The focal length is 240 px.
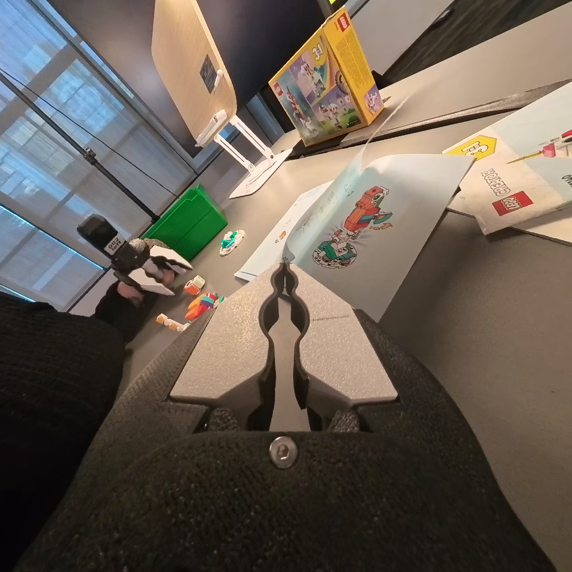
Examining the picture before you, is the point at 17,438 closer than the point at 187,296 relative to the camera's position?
Yes

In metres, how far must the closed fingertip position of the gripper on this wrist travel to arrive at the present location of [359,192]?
0.14

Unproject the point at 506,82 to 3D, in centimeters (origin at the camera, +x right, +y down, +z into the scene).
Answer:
(21.4, -19.8, 23.3)

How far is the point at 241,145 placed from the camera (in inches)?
110.65

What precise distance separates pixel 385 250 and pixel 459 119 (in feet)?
0.61

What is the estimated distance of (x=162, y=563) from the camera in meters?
0.04

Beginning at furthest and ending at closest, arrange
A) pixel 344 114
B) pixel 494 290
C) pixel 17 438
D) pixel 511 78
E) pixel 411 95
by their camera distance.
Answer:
pixel 344 114 → pixel 411 95 → pixel 17 438 → pixel 511 78 → pixel 494 290

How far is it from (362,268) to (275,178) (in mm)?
454

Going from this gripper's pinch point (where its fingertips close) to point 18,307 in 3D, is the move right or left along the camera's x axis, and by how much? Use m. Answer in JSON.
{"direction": "left", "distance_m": 0.401}

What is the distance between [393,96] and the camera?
40.3cm

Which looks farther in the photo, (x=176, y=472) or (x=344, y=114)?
(x=344, y=114)

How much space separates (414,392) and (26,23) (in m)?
3.55

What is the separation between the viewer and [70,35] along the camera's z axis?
2.04 meters

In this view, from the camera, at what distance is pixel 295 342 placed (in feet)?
0.65

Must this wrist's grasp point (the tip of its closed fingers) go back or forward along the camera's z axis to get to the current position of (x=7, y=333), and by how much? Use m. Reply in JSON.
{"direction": "forward", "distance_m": 0.160}

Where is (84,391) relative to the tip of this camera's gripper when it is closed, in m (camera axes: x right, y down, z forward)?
(-0.276, 0.157, 0.175)

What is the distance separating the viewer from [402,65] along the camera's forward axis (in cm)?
297.1

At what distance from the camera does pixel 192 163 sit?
8.878 feet

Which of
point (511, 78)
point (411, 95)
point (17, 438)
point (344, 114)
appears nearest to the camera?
point (511, 78)

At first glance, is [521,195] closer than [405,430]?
No

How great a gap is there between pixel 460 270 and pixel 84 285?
3.55 m

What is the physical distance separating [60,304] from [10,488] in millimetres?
3381

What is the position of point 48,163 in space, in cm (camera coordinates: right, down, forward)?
(-226.2, -116.6, 228.2)

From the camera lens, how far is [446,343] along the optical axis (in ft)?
0.42

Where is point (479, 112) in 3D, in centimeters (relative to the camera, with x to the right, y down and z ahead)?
(18.5, -16.5, 22.9)

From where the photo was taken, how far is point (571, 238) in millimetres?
119

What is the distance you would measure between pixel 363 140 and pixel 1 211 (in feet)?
11.32
